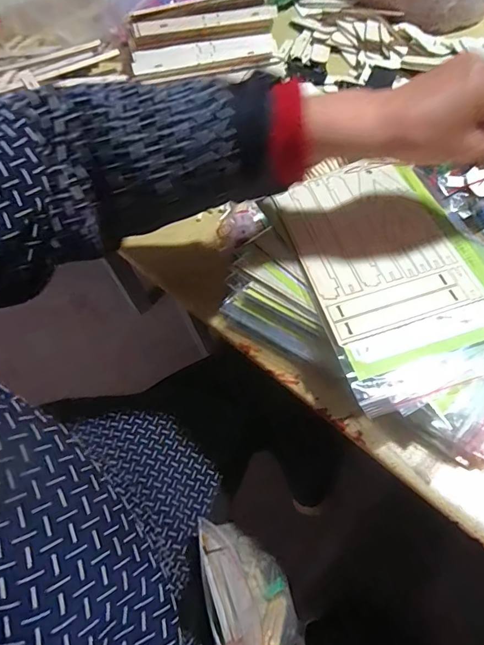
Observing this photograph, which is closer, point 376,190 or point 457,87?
point 457,87

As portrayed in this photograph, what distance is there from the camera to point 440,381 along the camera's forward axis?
11.46 inches

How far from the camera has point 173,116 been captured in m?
0.280

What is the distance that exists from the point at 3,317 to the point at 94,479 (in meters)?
1.132

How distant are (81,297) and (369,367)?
44.18 inches

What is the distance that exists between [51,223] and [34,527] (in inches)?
6.84

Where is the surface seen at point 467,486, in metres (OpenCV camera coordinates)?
(0.168, 0.121, 0.308)

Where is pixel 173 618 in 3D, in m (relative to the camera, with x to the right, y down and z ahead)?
(-0.034, 0.159, 0.260)

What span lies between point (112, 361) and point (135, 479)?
2.532ft

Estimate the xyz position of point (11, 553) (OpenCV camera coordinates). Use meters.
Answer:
(-0.094, 0.095, 0.210)

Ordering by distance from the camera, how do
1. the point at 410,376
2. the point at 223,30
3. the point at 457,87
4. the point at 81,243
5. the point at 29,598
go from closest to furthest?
1. the point at 29,598
2. the point at 457,87
3. the point at 410,376
4. the point at 81,243
5. the point at 223,30

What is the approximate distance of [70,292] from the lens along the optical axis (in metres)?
1.285

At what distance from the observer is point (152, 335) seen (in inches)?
49.67

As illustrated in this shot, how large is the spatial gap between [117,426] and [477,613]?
0.672 metres

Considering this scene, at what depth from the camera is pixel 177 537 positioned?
48.0 cm

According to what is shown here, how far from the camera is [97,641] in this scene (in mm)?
235

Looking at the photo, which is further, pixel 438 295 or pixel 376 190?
pixel 376 190

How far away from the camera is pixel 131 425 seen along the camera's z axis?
21.62 inches

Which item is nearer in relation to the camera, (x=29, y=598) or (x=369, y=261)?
(x=29, y=598)

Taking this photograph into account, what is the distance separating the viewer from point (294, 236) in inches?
14.59

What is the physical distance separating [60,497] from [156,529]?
28.1cm

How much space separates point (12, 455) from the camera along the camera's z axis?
22.1 centimetres

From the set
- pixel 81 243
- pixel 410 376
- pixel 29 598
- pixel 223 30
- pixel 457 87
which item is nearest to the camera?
pixel 29 598
